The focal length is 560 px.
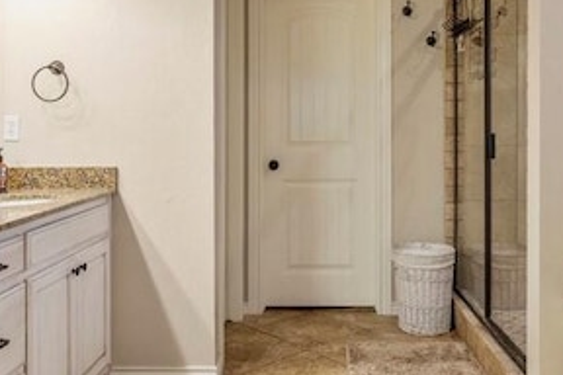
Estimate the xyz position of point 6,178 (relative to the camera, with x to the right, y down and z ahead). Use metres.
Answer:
(-1.16, -0.05, 2.45)

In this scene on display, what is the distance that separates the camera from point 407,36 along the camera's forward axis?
3.26 meters

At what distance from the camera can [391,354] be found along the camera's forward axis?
286cm

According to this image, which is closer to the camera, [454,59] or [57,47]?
[57,47]

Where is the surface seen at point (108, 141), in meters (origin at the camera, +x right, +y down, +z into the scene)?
(-0.75, -0.21, 2.48)

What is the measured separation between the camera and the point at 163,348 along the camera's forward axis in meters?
2.58

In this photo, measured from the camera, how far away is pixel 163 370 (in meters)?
2.58

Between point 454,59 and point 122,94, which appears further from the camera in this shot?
point 454,59

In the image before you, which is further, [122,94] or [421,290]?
[421,290]

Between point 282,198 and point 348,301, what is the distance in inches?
29.9

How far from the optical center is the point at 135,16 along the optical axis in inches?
94.7

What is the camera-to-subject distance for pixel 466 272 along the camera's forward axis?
3.19 meters

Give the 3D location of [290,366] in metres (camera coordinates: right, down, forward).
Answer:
(0.05, 0.83, 2.77)

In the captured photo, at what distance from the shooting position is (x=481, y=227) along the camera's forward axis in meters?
2.89

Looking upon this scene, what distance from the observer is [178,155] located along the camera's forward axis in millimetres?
2465

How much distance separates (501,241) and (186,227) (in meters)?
1.45

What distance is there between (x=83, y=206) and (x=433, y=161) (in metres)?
2.04

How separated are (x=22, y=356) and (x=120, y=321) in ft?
2.29

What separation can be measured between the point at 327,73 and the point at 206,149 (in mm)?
1233

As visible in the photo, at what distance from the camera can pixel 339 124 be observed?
3421 mm

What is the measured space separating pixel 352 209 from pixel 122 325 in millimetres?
1525
